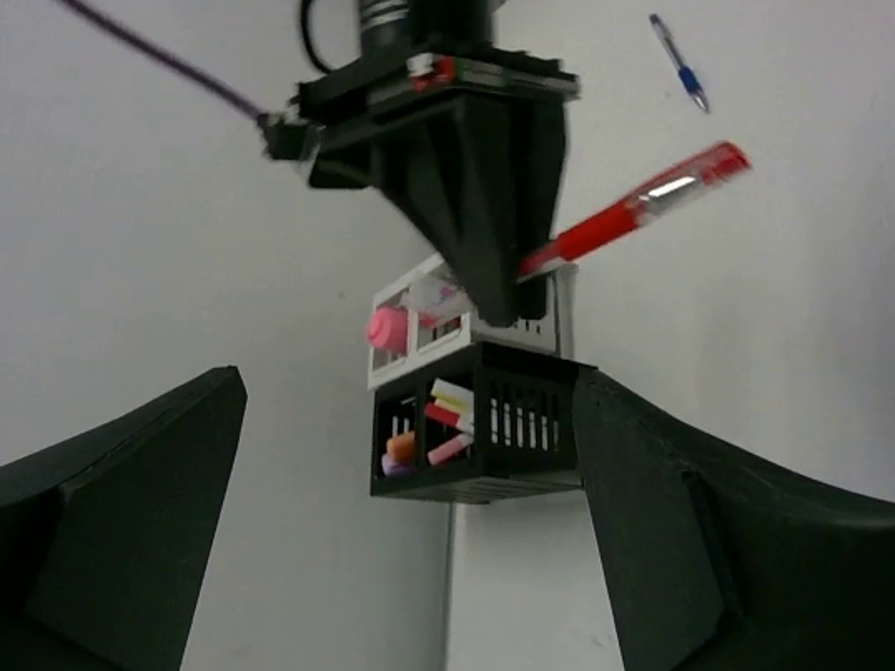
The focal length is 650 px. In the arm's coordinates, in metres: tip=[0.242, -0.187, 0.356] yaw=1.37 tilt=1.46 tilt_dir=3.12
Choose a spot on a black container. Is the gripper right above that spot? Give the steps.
Black container: at (523, 452)
Where the gripper would land: right of the picture
Error right in the picture ≈ -0.282 m
Error up in the picture ≈ 0.087 m
Picture right, in the arm's axes = (cos(yaw), sin(yaw)) = (cos(1.37), sin(1.37)) = (0.199, 0.980)
Picture up, in the arm's axes = (-sin(yaw), cos(yaw)) = (-0.980, 0.199)
Move = error right · picture right + error up · picture up = -0.282 · (0.199, 0.980) + 0.087 · (-0.980, 0.199) = (-0.141, -0.259) m
Goal = tip + move = (0.242, -0.187) + (-0.141, -0.259) = (0.101, -0.446) m
Distance to move = √((-0.141)² + (-0.259)²) = 0.295 m
Lined up (within 0.02 m)? 0.295 ≥ 0.02, so no
